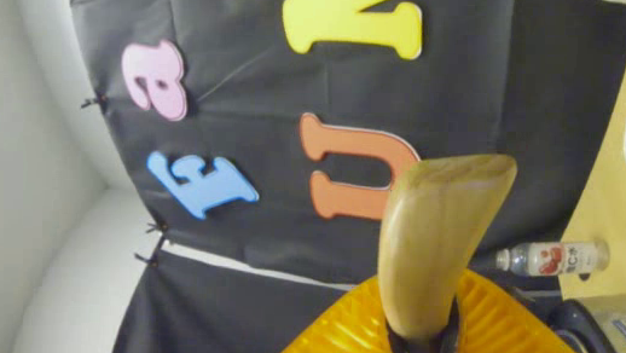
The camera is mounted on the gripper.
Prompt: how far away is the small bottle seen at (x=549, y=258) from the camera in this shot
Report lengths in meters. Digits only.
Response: 0.517

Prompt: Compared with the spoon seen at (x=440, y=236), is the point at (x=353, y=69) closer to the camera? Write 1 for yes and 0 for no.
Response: 0

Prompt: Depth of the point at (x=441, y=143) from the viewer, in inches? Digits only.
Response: 30.2

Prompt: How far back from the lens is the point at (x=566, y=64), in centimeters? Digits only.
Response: 55.3

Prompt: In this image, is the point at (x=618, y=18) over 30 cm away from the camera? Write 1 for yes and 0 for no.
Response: 1

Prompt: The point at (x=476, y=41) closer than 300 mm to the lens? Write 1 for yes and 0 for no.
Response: 0

